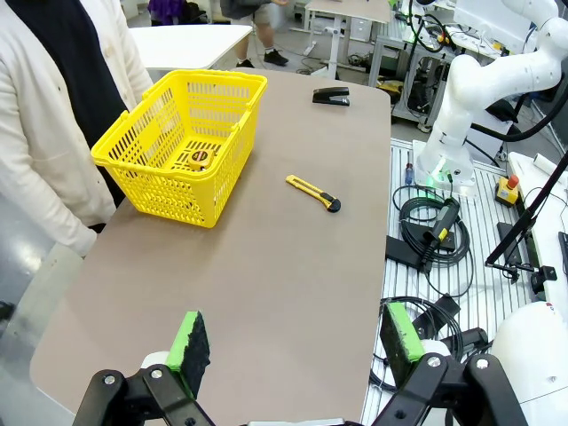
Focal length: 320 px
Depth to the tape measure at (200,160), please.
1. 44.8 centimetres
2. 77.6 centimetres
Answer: 2
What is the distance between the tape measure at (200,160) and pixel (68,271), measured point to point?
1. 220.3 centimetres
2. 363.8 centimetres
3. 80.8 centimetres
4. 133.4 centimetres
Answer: 4
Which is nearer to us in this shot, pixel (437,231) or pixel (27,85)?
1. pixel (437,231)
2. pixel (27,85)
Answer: 2
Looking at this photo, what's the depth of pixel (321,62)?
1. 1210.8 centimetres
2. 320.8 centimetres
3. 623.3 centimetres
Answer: 2
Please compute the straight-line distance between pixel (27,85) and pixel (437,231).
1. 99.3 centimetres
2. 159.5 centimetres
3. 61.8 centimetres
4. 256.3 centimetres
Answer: 1
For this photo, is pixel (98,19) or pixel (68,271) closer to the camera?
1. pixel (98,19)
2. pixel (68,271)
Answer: 1
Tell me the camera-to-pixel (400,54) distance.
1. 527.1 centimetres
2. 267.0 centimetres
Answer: 2
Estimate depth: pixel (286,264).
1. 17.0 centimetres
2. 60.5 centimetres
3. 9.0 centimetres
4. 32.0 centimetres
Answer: 2
